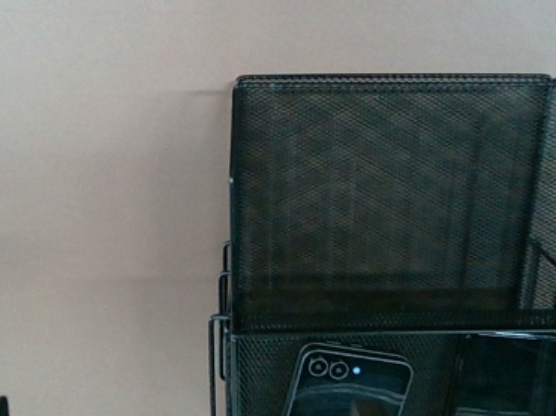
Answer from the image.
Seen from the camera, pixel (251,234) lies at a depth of 19.0 in.
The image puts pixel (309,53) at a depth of 17.5 in.
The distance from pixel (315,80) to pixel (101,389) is 13.0 in.
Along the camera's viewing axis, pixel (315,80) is 17.6 in out.
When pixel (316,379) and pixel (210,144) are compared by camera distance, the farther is pixel (210,144).
